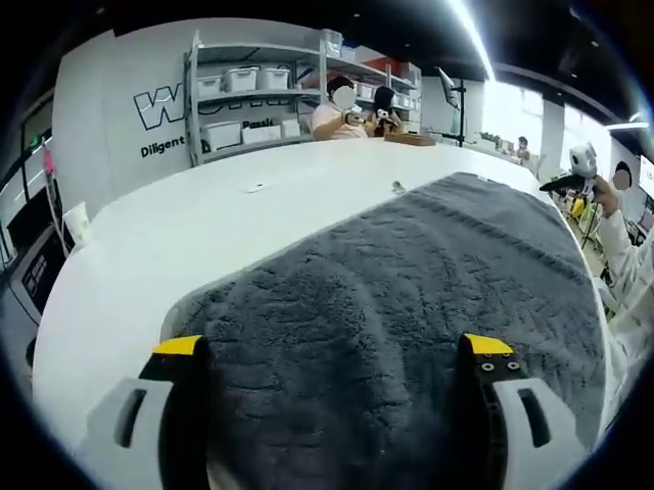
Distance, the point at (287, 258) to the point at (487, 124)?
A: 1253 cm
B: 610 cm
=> B: 610 cm
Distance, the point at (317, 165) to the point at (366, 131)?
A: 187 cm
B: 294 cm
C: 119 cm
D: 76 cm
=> C: 119 cm
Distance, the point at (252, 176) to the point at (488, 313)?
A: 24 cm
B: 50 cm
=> B: 50 cm
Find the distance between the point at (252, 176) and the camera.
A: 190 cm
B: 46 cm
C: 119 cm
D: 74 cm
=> B: 46 cm
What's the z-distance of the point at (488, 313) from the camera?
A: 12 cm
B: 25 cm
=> A: 12 cm
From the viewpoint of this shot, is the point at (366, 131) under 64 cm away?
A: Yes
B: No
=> B: No
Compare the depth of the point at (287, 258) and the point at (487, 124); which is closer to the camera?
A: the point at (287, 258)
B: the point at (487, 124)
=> A: the point at (287, 258)
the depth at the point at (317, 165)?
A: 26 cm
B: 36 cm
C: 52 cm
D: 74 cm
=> C: 52 cm
